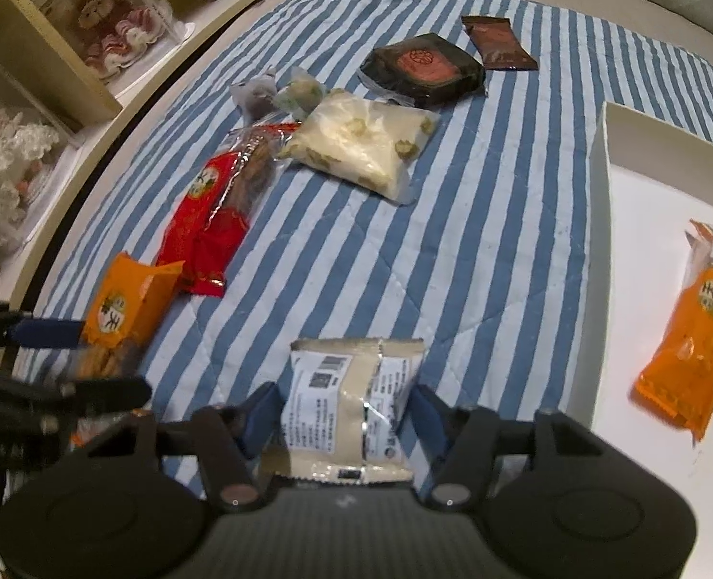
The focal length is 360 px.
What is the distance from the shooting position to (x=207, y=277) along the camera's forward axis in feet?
0.67

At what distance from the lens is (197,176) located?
0.22 metres

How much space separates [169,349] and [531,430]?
0.649 ft

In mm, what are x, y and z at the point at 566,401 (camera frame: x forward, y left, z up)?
(140, -96, -49)

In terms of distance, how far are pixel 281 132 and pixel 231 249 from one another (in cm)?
9.1

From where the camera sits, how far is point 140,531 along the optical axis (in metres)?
0.04

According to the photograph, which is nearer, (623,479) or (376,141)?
(623,479)

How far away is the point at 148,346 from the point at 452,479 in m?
0.20

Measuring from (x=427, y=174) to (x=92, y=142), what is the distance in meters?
0.39

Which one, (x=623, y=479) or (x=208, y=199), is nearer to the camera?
(x=623, y=479)

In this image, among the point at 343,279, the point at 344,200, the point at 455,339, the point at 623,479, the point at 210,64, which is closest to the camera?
the point at 623,479

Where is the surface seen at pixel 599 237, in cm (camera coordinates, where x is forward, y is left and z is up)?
(14.9, -12.0, 2.7)

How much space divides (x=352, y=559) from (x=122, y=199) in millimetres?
324

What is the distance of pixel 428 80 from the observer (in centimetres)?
22.6

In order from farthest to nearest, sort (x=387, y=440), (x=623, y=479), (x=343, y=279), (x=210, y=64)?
(x=210, y=64) → (x=343, y=279) → (x=387, y=440) → (x=623, y=479)

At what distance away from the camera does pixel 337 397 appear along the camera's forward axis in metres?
0.12

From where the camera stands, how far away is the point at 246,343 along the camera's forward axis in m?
0.18

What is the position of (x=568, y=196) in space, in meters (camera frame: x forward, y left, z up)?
(0.186, -0.127, 0.057)

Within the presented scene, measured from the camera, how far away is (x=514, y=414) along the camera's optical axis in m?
0.14

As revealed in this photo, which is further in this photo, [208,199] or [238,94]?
[238,94]

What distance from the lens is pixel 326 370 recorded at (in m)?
0.13

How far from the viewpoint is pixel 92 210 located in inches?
12.04

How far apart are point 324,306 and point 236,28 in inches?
18.20
